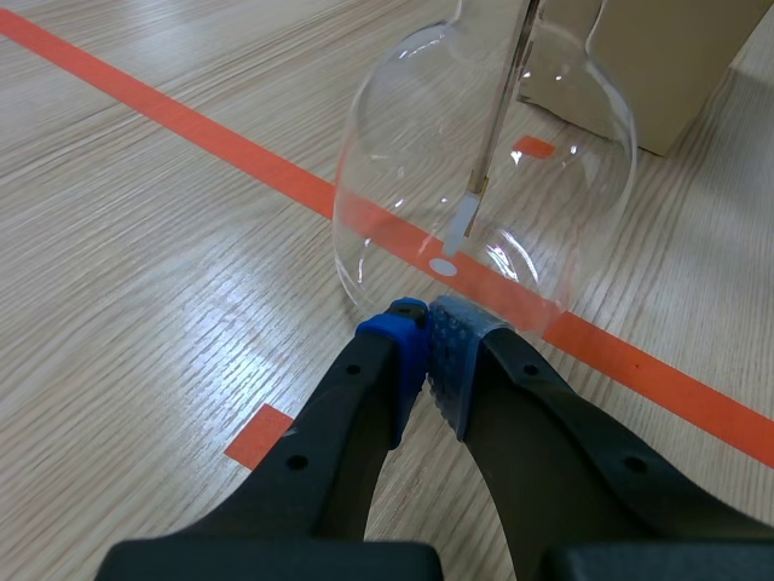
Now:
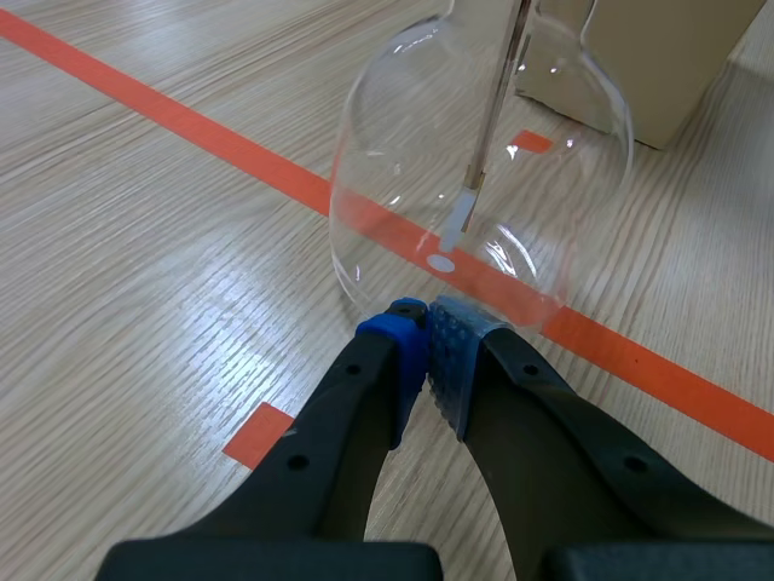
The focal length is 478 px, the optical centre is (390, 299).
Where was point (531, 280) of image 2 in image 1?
[533, 284]
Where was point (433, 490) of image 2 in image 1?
[434, 494]
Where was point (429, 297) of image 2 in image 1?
[430, 298]
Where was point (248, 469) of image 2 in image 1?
[249, 470]
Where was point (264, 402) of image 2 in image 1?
[266, 404]
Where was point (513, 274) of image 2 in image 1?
[515, 278]
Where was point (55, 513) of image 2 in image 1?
[56, 513]
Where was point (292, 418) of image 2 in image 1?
[292, 419]
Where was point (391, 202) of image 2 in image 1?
[394, 205]
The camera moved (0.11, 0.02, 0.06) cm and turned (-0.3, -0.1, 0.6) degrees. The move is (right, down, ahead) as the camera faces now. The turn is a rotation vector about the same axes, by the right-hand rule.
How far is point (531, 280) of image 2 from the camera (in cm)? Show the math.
Same point in image 1: (533, 284)
Lens distortion: small
With the camera's turn undone = (533, 284) rotated by (0.3, 0.1, -0.6) degrees = (534, 280)
Parallax in x = 534 - 531 = 3 px, too small to triangulate
Depth by eye ~ 20.1 cm
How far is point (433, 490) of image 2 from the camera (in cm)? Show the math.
Same point in image 1: (434, 494)
Lens distortion: small
With the camera's turn undone = (434, 494) rotated by (0.3, 0.1, -0.6) degrees = (437, 491)
Parallax in x = 437 - 433 = 4 px, too small to triangulate
Depth by eye ~ 14.4 cm
